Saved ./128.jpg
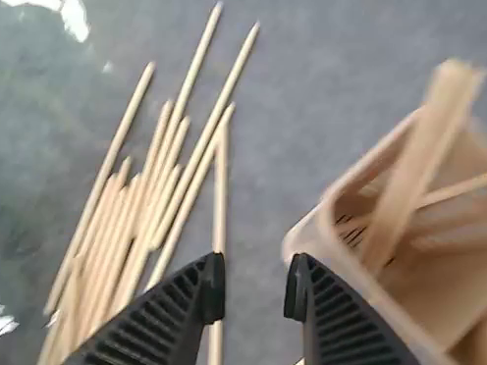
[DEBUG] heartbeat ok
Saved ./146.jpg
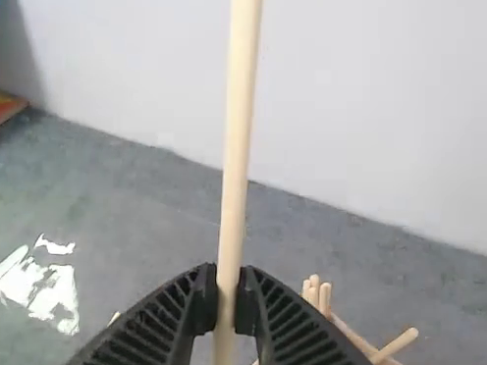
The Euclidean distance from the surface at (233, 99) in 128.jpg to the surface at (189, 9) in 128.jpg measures 8.2cm.
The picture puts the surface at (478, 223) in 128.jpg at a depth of 21.6cm.
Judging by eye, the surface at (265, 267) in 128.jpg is 30.4cm from the camera.
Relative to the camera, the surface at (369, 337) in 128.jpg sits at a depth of 9.3cm.
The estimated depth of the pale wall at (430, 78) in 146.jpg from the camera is 43.7cm.
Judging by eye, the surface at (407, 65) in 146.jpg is 43.8cm from the camera.
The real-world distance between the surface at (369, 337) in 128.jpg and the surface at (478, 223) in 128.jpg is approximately 15.3cm.
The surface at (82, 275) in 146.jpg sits 47.2cm from the camera.
